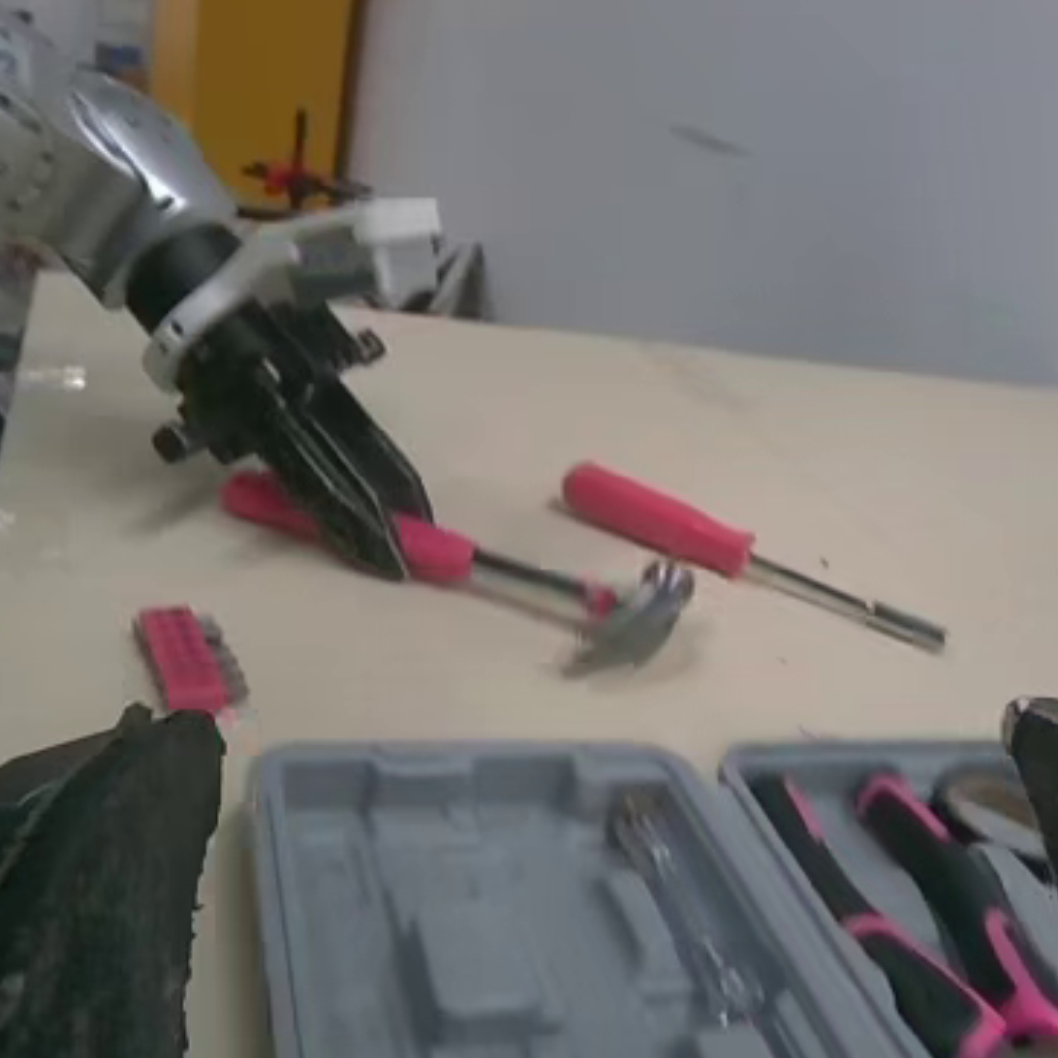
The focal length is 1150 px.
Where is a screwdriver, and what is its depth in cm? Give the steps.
Position in the image: (614, 501)
Edges: (564, 480), (943, 643)
Span in pixels = √((943 - 564)² + (643 - 480)²) = 413 px
Physical span ≈ 17.1 cm
Distance from the camera = focal length × physical span / span in pixels = 1150 × 17.1 / 413 = 47.6 cm
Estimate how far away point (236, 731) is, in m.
0.318
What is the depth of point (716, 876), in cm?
27.9
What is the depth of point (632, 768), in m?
0.308
